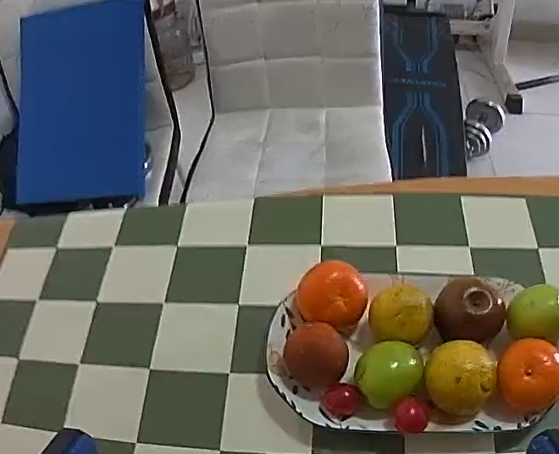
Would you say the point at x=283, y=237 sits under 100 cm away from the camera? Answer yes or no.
yes
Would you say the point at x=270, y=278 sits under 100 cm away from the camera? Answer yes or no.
yes
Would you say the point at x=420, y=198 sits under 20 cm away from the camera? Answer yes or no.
no
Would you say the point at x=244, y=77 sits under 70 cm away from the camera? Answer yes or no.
no
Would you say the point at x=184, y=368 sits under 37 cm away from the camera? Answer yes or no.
no
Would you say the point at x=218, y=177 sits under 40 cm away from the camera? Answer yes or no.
no
